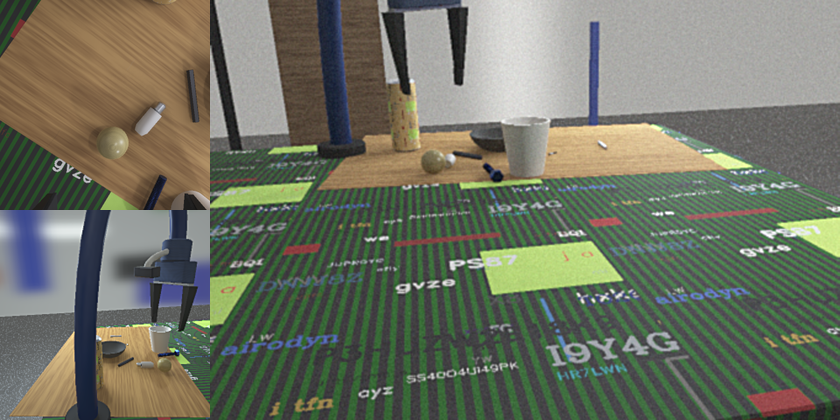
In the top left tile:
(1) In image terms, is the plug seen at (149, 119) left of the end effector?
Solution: no
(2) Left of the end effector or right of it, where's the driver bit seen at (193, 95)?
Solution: right
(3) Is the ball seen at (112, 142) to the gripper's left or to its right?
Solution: left
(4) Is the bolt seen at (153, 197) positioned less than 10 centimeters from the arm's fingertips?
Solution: no
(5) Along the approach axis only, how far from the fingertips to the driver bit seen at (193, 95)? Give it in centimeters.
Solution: 13.8 centimeters
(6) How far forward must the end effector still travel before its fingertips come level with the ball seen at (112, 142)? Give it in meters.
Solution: 0.096 meters
